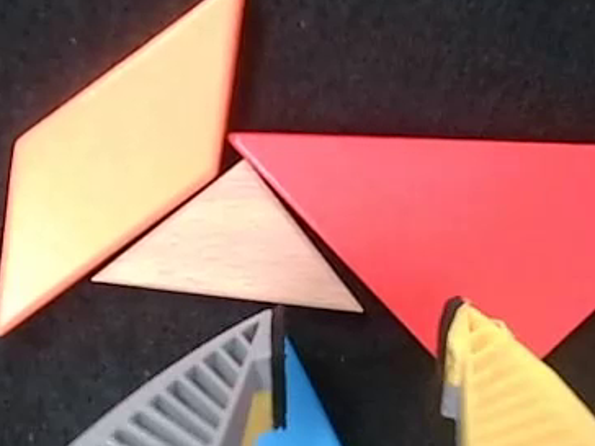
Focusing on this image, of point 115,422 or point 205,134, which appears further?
point 205,134

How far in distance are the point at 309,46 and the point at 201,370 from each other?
0.062 metres

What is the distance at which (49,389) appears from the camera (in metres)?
0.140

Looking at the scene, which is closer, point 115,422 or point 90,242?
point 115,422

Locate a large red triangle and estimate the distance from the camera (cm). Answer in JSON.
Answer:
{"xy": [501, 223], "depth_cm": 13.2}

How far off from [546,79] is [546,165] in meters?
0.018

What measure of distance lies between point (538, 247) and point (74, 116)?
0.084m

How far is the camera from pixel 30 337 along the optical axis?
0.139 m

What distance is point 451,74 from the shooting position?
0.137 m

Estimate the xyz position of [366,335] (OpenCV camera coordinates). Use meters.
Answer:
(0.013, 0.021, 0.140)

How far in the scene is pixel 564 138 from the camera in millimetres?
139

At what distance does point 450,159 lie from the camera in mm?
131

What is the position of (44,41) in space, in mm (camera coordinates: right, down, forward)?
(-45, -32, 135)

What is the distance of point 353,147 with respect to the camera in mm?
131

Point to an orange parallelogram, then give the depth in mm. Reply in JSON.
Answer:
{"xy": [116, 157], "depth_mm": 128}

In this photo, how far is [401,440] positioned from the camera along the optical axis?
14.2cm

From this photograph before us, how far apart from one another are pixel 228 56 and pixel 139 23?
0.74 inches

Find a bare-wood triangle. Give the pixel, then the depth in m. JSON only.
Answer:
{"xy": [232, 258], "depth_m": 0.131}

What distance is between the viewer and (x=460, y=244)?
5.22 inches

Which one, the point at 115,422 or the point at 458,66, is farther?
the point at 458,66
